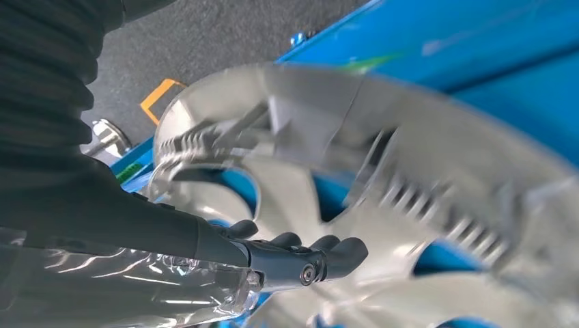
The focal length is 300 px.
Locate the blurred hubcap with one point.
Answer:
(410, 171)

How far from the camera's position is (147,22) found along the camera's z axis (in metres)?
1.115

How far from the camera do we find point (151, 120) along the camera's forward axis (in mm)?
1440
